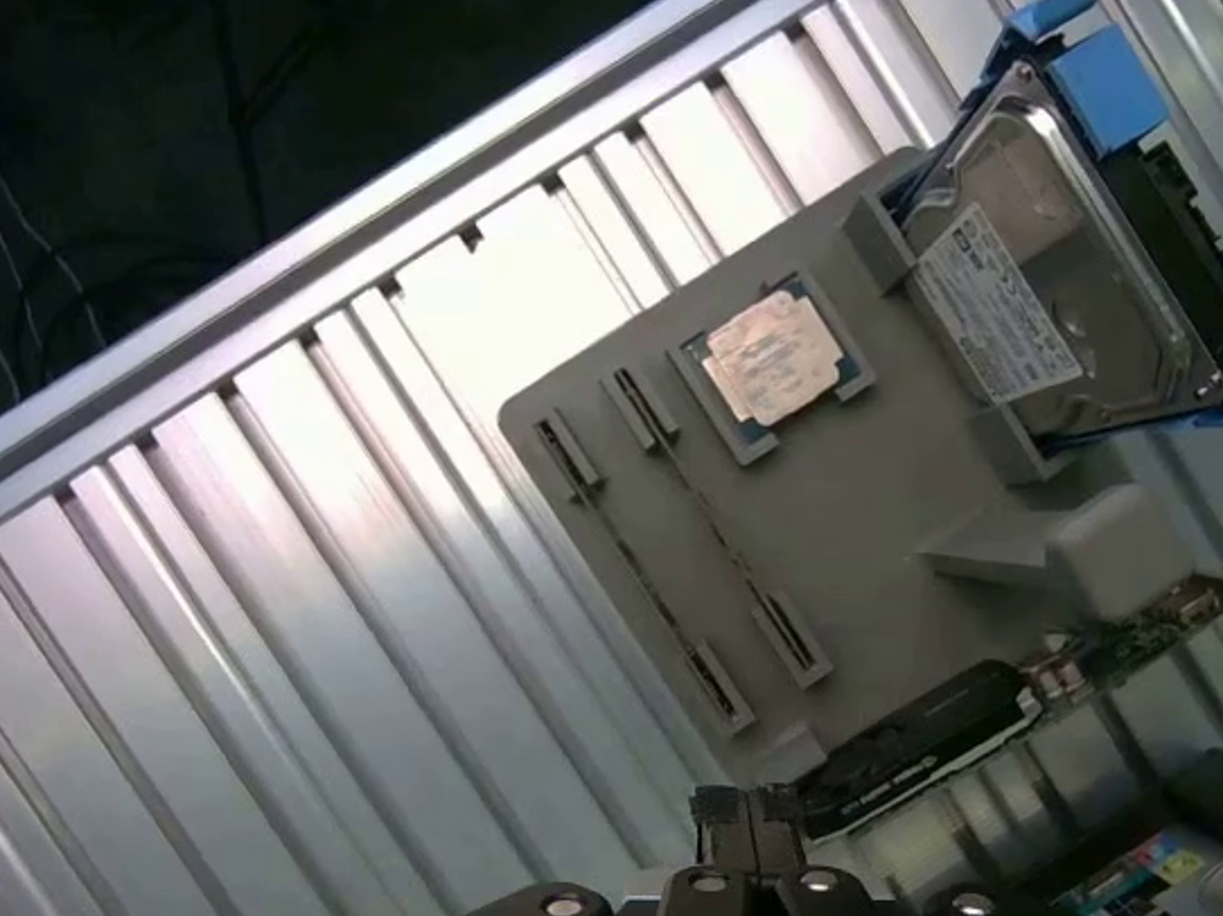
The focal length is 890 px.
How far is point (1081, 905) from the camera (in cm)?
34.7
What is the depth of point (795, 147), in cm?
36.8
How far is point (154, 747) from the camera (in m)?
0.367
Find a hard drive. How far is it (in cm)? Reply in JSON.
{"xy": [1086, 294], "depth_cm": 24.3}
